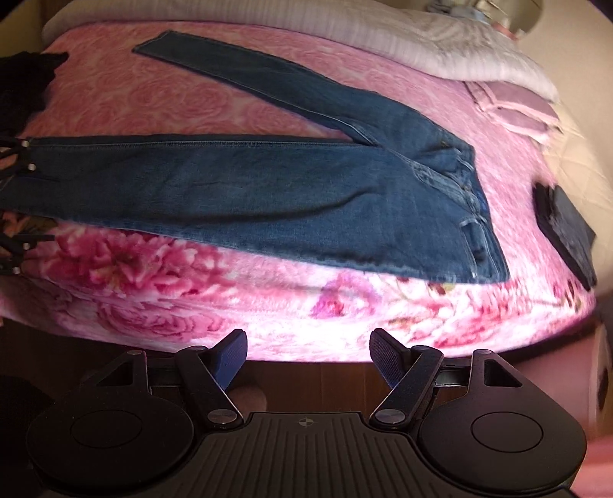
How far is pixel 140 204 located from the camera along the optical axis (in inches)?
12.41

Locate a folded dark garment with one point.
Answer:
[566,229]

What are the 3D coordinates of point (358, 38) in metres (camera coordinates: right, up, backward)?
(0.151, 0.700, -0.673)

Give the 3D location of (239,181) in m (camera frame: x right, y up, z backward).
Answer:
(-0.096, 0.114, -0.375)

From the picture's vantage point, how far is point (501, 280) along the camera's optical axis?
459 mm

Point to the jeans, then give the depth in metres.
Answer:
(268, 191), 0.381 metres

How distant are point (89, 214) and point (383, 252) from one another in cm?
40.7

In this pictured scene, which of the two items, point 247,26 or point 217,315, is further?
point 247,26

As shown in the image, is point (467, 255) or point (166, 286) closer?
point (166, 286)

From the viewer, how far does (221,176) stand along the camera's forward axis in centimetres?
37.0

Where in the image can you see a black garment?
(23,87)

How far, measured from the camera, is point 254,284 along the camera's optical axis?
33.6cm

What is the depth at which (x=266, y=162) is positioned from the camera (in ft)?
1.319

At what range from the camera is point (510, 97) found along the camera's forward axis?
29.15 inches

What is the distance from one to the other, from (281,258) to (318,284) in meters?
0.058

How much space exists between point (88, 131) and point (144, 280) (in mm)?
311

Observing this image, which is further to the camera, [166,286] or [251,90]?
[251,90]

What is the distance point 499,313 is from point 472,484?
1.832 feet

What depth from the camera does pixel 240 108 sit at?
448mm

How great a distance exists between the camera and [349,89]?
55.9 centimetres
